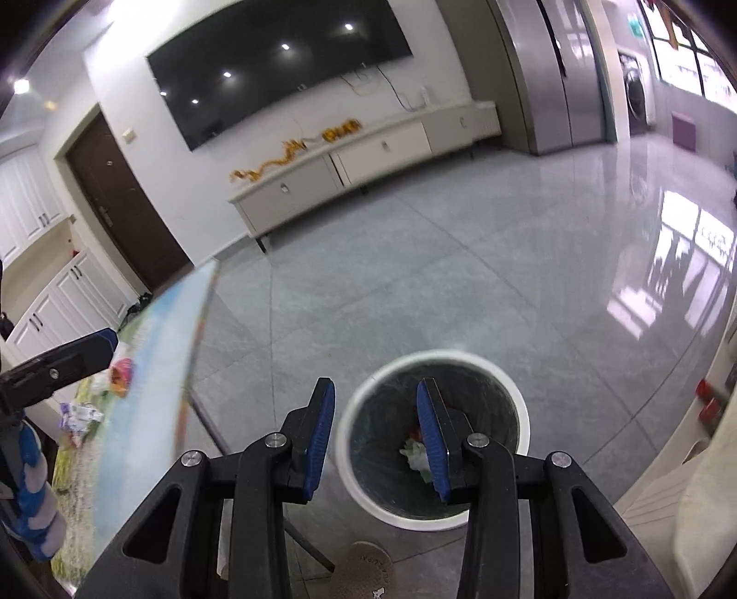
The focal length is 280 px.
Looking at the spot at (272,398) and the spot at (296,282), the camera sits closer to the spot at (272,398).
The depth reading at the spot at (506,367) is 2.0 ft.
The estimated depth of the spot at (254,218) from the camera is 4.9 ft.
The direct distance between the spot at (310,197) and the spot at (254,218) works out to 1.2 ft.
